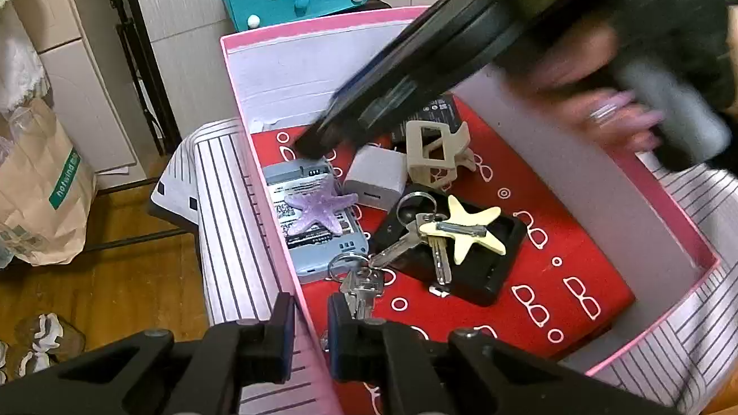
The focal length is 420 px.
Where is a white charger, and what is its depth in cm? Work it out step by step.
Location: (377, 184)
Edges: (348, 170), (405, 185)
Apparent span = √((405 − 348)² + (185 − 170)²) = 59 px
Real span ≈ 4.2 cm
Distance = focal length × real span / apparent span = 420 × 4.2 / 59 = 29.9 cm
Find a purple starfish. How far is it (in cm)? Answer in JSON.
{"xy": [320, 209], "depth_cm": 29.4}
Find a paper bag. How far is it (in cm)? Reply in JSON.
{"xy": [27, 195], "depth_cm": 79.4}
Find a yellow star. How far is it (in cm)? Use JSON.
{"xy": [470, 220], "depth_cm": 25.2}
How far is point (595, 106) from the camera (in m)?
0.136
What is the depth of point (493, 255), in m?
0.242
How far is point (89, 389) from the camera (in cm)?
6.1
